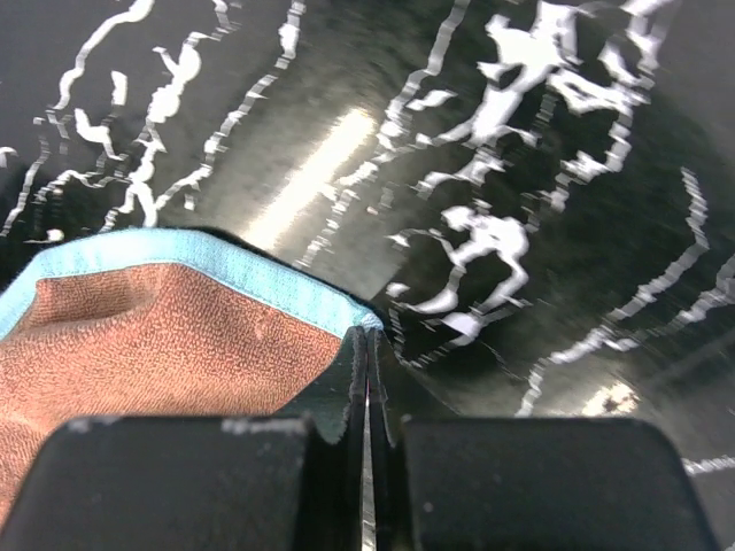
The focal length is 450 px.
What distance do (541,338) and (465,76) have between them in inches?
3.20

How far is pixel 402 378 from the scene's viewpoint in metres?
0.100

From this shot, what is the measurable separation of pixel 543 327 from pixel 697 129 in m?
0.067

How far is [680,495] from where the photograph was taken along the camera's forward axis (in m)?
0.031

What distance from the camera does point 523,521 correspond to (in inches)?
1.16

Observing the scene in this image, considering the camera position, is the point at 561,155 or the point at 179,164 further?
the point at 179,164

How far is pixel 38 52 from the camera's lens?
16.5cm

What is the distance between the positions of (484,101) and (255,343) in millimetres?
112

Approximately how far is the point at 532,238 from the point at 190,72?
0.125m

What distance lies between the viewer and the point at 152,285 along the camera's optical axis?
0.171 metres

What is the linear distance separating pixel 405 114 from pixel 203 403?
129 mm

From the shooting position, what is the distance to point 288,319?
0.531 ft

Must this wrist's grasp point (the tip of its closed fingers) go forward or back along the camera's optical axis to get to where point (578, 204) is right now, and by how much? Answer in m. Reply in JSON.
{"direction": "back", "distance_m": 0.021}

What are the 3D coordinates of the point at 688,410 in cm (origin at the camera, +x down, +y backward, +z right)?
(3.9, -13.2, 9.4)

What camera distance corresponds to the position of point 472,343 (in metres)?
0.145

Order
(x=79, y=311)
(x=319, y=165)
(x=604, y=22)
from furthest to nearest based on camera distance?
(x=79, y=311) → (x=319, y=165) → (x=604, y=22)

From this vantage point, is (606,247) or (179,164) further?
(179,164)

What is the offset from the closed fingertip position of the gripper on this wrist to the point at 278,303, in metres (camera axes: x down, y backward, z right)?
(-0.011, -0.012, -0.032)

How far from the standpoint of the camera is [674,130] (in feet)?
0.386

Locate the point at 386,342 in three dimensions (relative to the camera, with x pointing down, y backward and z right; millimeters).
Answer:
(18, -130, 4)

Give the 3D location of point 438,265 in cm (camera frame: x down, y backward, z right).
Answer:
(-0.5, -14.3, 2.1)

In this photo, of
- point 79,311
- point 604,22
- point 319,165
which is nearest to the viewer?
point 604,22

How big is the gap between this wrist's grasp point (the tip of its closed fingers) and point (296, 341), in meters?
0.029

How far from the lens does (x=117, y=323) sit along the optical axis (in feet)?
0.552

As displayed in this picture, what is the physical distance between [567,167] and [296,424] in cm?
11.8

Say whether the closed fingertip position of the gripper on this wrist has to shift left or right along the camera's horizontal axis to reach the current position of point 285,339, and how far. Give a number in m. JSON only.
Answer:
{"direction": "left", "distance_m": 0.030}

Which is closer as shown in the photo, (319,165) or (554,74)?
(554,74)
